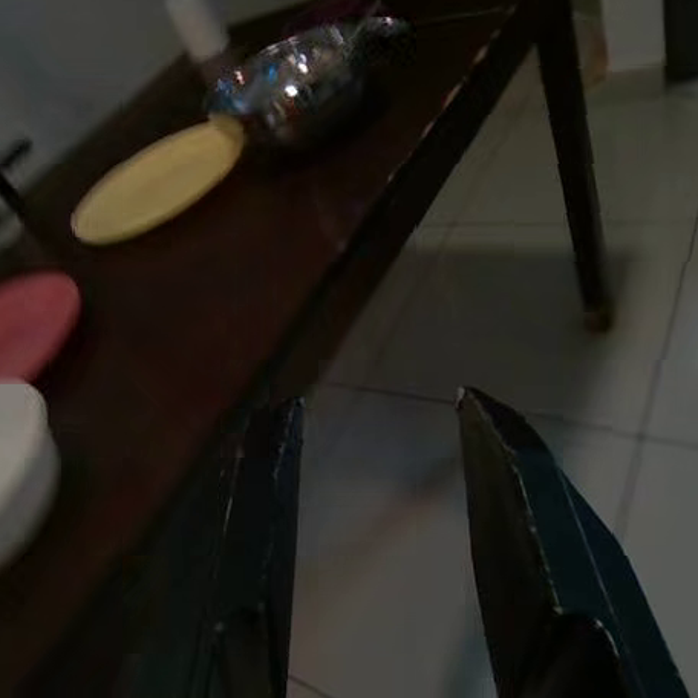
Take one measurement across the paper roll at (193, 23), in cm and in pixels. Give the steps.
True size ≈ 6.8 cm
Edge pixels: (178, 31), (217, 12)
Apparent size = √((217 - 178)² + (31 - 12)²) = 43 px
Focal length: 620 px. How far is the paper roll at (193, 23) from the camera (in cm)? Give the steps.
Depth = focal length × true size / apparent size = 620 × 6.8 / 43 = 98.0 cm
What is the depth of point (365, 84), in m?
0.554
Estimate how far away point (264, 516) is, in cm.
7.2
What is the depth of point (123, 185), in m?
0.699
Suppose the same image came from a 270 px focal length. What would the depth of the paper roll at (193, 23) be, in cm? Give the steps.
Depth = focal length × true size / apparent size = 270 × 6.8 / 43 = 42.7 cm
